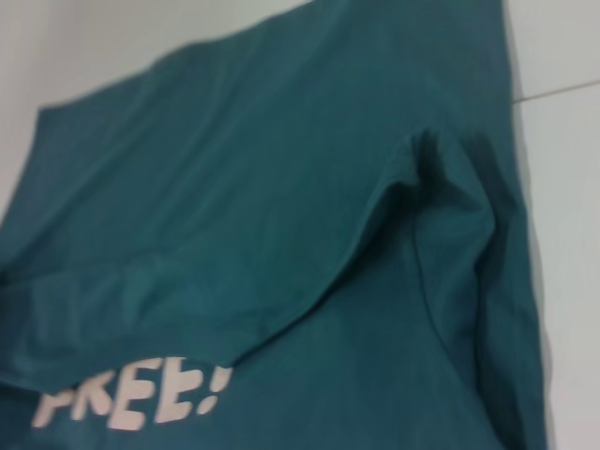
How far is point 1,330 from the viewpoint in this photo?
501 millimetres

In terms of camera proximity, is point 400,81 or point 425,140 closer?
point 425,140

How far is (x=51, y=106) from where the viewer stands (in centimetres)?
71.1

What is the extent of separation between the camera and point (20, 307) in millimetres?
509

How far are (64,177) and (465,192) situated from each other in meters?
0.432

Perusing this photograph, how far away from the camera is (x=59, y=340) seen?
0.458 meters

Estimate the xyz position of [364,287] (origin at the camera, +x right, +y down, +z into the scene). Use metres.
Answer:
(0.035, 0.037, 0.343)

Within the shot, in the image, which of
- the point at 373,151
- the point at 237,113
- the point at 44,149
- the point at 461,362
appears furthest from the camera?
the point at 44,149

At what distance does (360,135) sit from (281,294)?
0.130m

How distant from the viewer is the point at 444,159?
33.7 centimetres

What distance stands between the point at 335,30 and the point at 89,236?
0.284 m

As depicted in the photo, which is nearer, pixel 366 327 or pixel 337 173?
pixel 366 327

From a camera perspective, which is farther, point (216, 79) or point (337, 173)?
point (216, 79)

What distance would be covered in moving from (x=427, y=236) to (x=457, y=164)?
0.150 ft

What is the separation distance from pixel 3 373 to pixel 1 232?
196mm

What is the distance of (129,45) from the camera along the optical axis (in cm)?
68.8

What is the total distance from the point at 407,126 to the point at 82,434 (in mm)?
308

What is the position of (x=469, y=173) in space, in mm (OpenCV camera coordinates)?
(94, -30, 328)

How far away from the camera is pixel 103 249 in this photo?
494 mm

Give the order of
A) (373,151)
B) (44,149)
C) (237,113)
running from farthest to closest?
(44,149), (237,113), (373,151)

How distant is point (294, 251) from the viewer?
385 mm

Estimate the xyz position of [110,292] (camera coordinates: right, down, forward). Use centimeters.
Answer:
(-15.8, 5.2, 45.9)

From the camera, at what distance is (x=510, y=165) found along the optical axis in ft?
1.100
